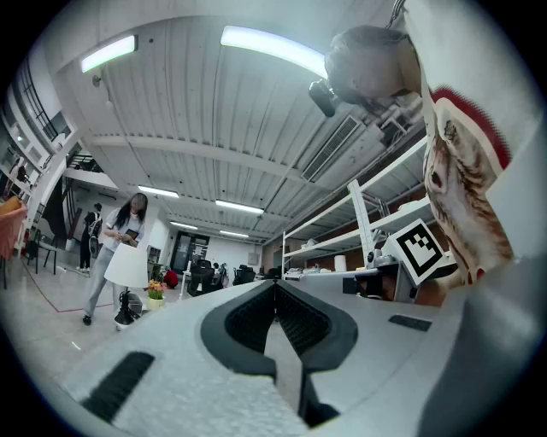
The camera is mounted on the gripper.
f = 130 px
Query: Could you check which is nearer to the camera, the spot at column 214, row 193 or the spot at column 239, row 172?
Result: spot at column 239, row 172
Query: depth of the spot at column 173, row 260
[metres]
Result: 4.93
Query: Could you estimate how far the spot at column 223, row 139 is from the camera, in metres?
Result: 1.92
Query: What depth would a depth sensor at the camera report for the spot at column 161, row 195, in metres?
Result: 3.48
